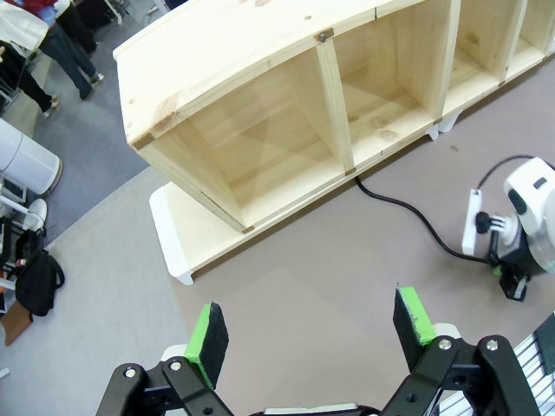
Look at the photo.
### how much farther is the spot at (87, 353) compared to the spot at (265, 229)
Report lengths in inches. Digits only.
39.2

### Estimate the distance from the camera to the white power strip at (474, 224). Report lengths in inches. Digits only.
12.4

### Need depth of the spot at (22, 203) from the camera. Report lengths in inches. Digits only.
89.4

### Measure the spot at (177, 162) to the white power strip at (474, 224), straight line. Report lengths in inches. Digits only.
13.6

